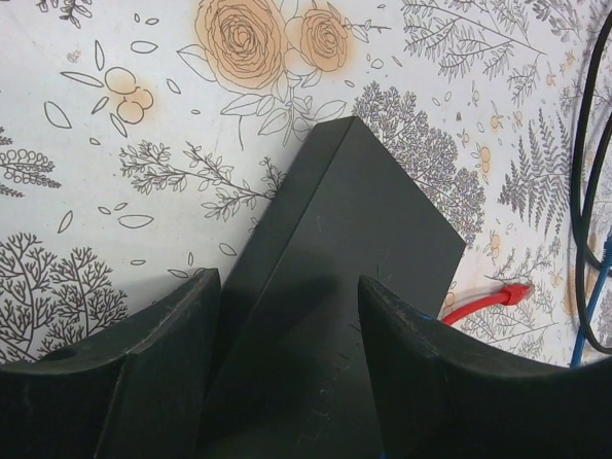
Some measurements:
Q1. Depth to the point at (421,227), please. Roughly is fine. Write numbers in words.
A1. Nineteen centimetres

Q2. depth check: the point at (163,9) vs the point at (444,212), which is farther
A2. The point at (444,212)

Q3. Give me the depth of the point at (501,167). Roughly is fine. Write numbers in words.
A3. Twenty-eight centimetres

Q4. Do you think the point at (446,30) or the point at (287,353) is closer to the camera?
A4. The point at (287,353)

